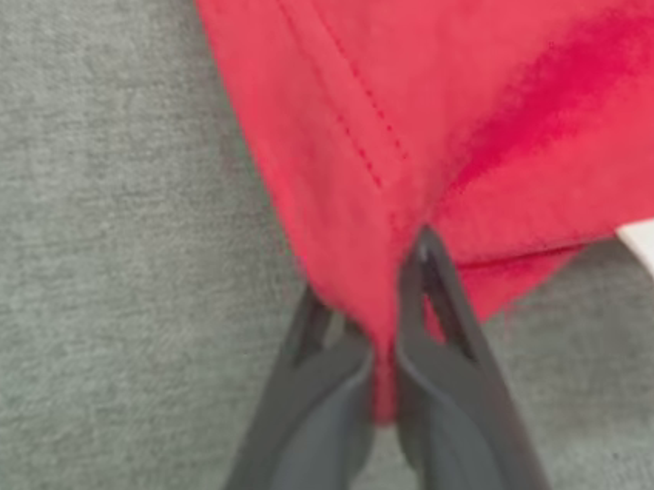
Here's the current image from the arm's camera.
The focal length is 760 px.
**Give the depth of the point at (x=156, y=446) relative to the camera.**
12.2 cm

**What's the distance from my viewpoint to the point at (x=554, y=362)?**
13.0 cm

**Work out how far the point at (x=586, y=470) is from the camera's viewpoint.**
12.6 cm

